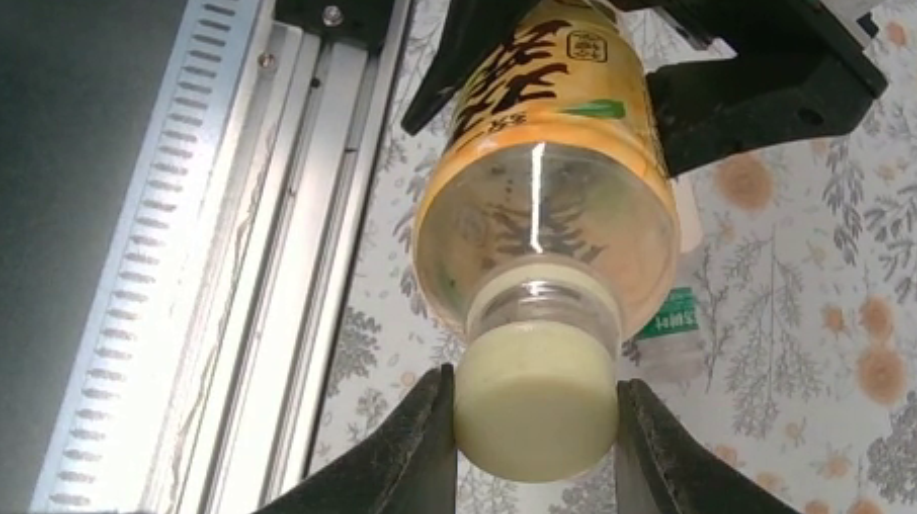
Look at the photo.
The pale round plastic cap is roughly 0.027 m across.
